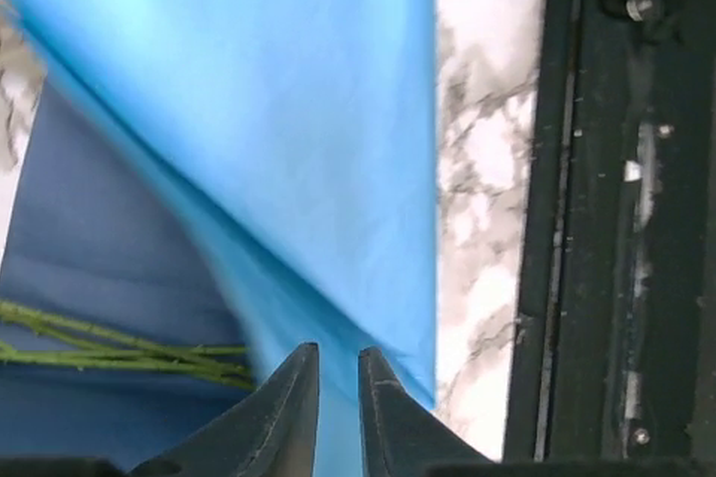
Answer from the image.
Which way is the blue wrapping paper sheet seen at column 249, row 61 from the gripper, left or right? left
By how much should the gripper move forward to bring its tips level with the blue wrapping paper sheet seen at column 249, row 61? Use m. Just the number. 0.220
